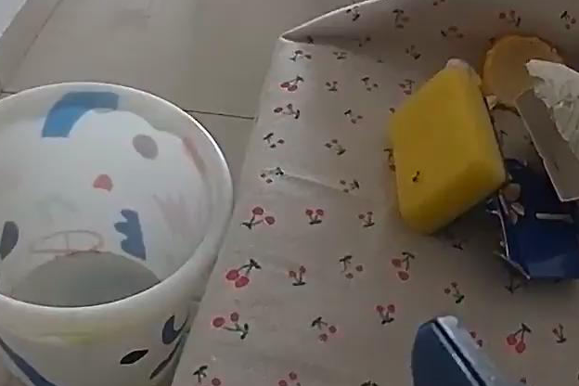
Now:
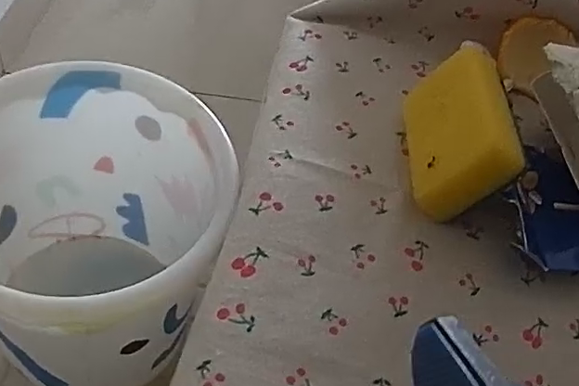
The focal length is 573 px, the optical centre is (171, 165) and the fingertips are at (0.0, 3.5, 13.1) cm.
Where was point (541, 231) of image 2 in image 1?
[524, 241]
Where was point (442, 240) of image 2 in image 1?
[427, 251]
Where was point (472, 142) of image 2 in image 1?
[455, 158]
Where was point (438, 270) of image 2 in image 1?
[424, 279]
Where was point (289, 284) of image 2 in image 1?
[280, 294]
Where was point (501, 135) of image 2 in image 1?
[483, 150]
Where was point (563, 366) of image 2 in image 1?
[546, 370]
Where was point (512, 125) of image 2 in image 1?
[494, 140]
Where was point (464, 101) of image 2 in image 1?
[447, 119]
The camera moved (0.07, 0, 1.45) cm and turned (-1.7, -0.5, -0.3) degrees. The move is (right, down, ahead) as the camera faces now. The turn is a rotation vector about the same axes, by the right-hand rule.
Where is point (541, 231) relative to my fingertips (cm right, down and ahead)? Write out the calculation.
In image 1: (524, 241)
Lens distortion: too large to triangulate
Depth by eye ~ 25.0 cm
Right of the camera ~ 19.2 cm
Down from the camera ~ 3.5 cm
From the fingertips = (right, down, depth) - fingertips = (19.2, 3.5, 25.0) - (0.0, 3.5, 13.1) = (19.2, 0.0, 11.9) cm
If I closed now, would that point be between the fingertips? no
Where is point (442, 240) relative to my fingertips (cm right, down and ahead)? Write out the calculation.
In image 1: (427, 251)
Lens distortion: too large to triangulate
Depth by eye ~ 26.8 cm
Right of the camera ~ 13.9 cm
Down from the camera ~ 3.9 cm
From the fingertips = (right, down, depth) - fingertips = (13.9, 3.9, 26.8) - (0.0, 3.5, 13.1) = (13.9, 0.4, 13.7) cm
If I closed now, would that point be between the fingertips? no
